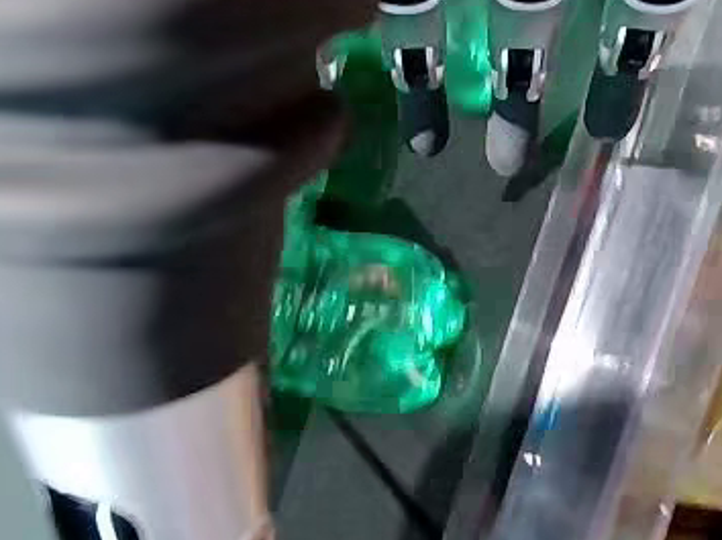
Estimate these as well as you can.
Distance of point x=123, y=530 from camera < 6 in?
yes
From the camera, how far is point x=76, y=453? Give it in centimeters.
6.6
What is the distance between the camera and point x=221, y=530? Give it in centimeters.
7.5
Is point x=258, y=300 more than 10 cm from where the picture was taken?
no
